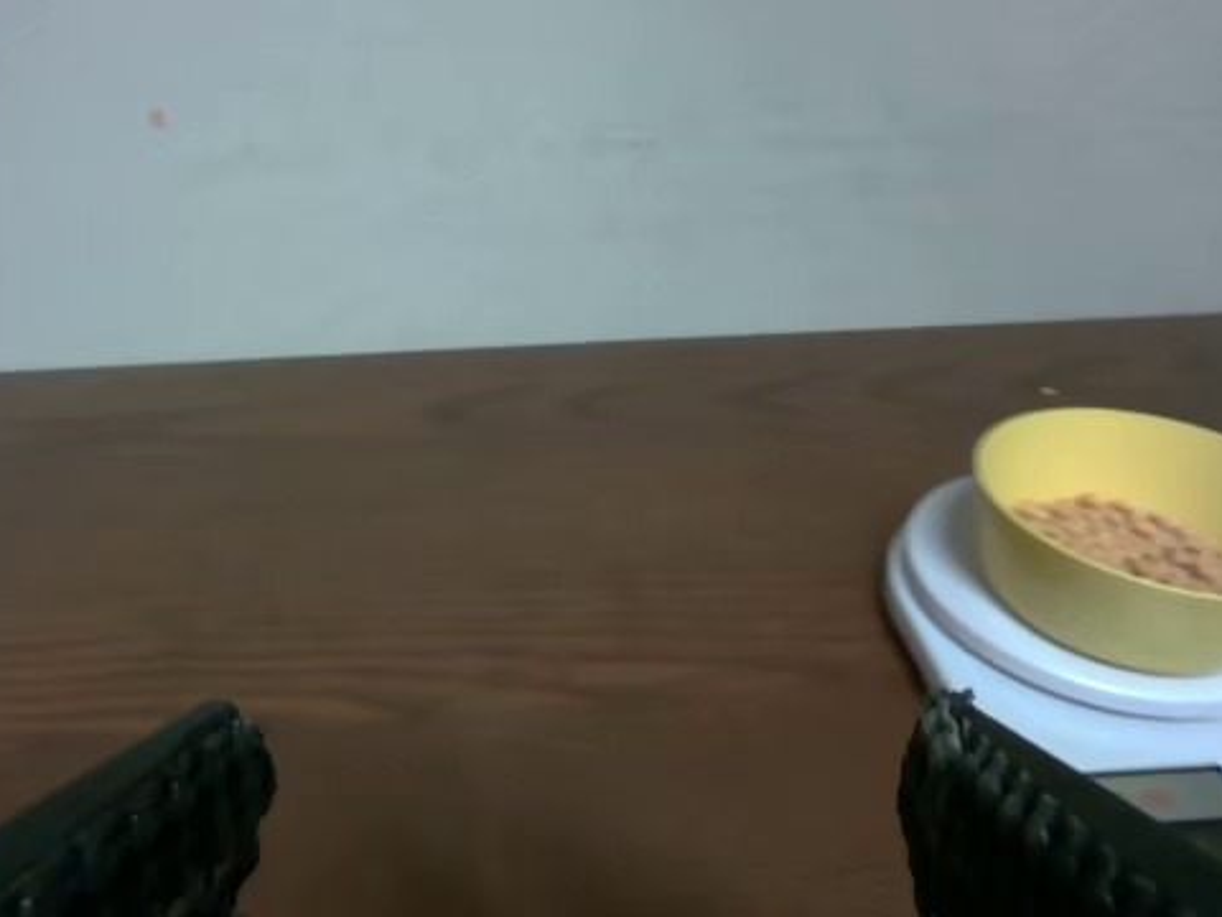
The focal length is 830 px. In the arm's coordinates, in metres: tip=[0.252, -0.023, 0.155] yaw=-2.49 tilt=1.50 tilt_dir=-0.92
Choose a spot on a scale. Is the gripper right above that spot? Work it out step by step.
Scale: at (1045, 683)
Spot straight below the gripper: below the image
Error right in the image ~ 0.158 m
Error up in the image ~ 0.144 m
Image right, in the arm's axes = (cos(yaw), sin(yaw)) = (cos(-2.49), sin(-2.49)) = (-0.795, -0.606)
Image up, in the arm's axes = (-sin(yaw), cos(yaw)) = (0.606, -0.795)
Move = error right * image right + error up * image up = 0.158 * (-0.795, -0.606) + 0.144 * (0.606, -0.795) = (-0.038, -0.210) m
Target = tip + move = (0.252, -0.023) + (-0.038, -0.210) = (0.214, -0.233) m
Length of the move = sqrt((-0.038)**2 + (-0.210)**2) = 0.213 m
Lined up (within 0.02 m)? 0.213 >= 0.02, so no
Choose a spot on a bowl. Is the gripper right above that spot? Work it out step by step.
Bowl: at (1144, 612)
Spot straight below the gripper: below the image
Error right in the image ~ 0.174 m
Error up in the image ~ 0.135 m
Image right, in the arm's axes = (cos(yaw), sin(yaw)) = (cos(-2.49), sin(-2.49)) = (-0.795, -0.606)
Image up, in the arm's axes = (-sin(yaw), cos(yaw)) = (0.606, -0.795)
Move = error right * image right + error up * image up = 0.174 * (-0.795, -0.606) + 0.135 * (0.606, -0.795) = (-0.057, -0.213) m
Target = tip + move = (0.252, -0.023) + (-0.057, -0.213) = (0.195, -0.236) m
Length of the move = sqrt((-0.057)**2 + (-0.213)**2) = 0.220 m
Lined up (within 0.02 m)? 0.220 >= 0.02, so no
